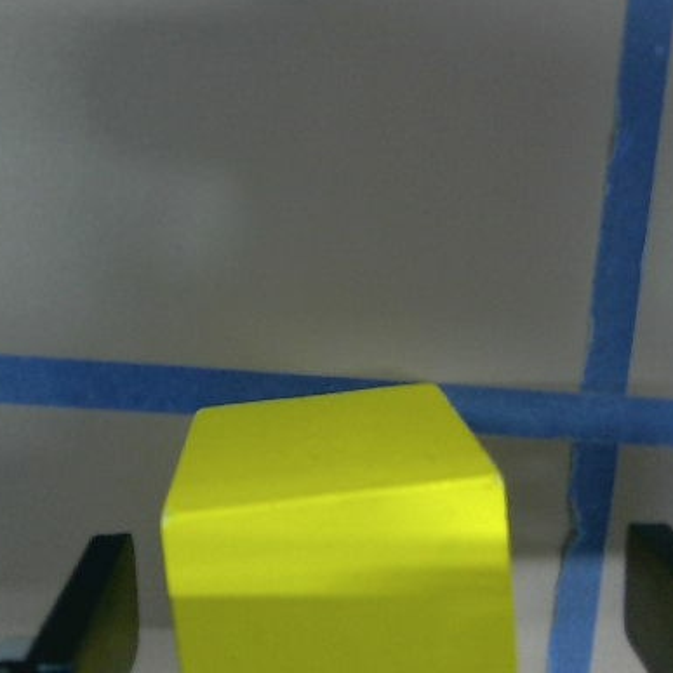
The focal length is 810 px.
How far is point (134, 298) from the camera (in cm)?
16.0
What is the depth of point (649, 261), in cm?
16.3
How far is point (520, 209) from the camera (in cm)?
16.1
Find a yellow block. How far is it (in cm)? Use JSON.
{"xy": [336, 526], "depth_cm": 11.4}
